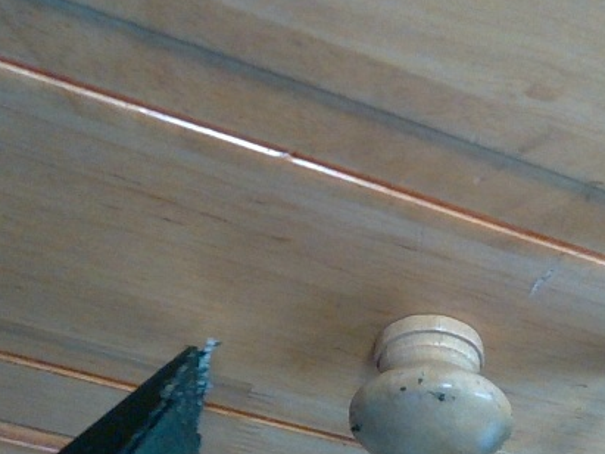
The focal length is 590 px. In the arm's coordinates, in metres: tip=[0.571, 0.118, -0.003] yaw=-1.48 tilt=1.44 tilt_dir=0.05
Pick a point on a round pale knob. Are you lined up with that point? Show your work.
Round pale knob: at (430, 416)
Going straight down, the gripper lands at: (410, 361)
Error right in the image: about 0.001 m
Error up in the image: about -0.015 m
Image right, in the arm's axes = (cos(yaw), sin(yaw)) = (cos(-1.48), sin(-1.48)) = (0.091, -0.996)
Image up, in the arm's axes = (-sin(yaw), cos(yaw)) = (0.996, 0.091)
Move = error right * image right + error up * image up = 0.001 * (0.091, -0.996) + (-0.015) * (0.996, 0.091) = (-0.015, -0.002) m
Target = tip + move = (0.571, 0.118) + (-0.015, -0.002) = (0.556, 0.116) m
Distance to move = sqrt((-0.015)^2 + (-0.002)^2) = 0.015 m
Lined up (within 0.02 m)? 0.015 < 0.02, so yes
